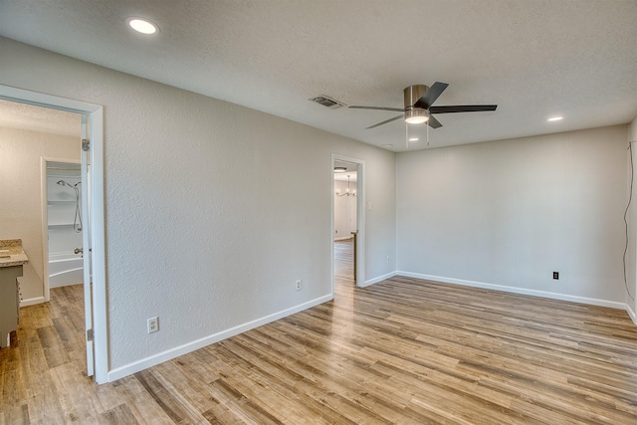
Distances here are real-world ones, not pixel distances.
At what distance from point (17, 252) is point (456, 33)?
18.4 ft

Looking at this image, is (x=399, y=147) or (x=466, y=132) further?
(x=399, y=147)

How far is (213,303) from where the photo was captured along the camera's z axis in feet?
10.1

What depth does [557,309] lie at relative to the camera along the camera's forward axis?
4.09 metres

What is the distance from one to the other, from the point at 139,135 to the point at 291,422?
98.3 inches

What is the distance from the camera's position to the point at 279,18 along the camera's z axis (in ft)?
5.74

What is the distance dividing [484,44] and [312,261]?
3085mm

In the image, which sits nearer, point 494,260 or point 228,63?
point 228,63

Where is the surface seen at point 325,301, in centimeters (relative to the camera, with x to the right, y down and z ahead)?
(11, 130, 442)

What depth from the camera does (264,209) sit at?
3.55 meters

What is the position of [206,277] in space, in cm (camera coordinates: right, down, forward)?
(-112, 65, 301)

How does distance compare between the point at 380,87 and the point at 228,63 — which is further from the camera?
the point at 380,87

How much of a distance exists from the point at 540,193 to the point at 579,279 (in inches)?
52.4

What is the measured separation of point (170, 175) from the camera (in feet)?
9.04

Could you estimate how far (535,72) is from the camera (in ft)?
7.97

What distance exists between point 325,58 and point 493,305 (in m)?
4.01

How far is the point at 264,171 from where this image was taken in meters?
3.54

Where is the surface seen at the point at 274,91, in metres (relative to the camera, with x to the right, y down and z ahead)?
(-0.42, -1.15, 2.85)

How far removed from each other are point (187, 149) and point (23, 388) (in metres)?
2.26

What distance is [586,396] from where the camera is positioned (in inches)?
86.4

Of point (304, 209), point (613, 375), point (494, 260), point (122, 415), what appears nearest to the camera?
point (122, 415)

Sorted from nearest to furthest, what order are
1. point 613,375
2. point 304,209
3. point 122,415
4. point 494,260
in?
1. point 122,415
2. point 613,375
3. point 304,209
4. point 494,260

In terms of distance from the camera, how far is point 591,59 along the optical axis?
2213 millimetres
